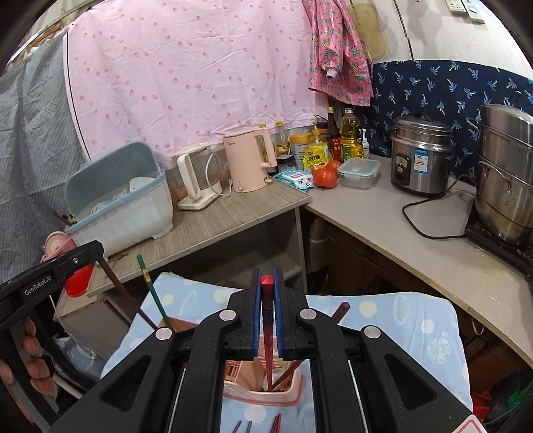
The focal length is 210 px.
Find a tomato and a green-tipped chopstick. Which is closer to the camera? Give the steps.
Tomato: at (324, 178), depth: about 73.8 cm
Green-tipped chopstick: at (139, 256), depth: about 24.3 cm
Comparison: 24.3 < 73.8
Answer: green-tipped chopstick
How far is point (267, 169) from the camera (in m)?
0.875
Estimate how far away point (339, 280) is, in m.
0.916
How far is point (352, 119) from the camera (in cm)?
76.3
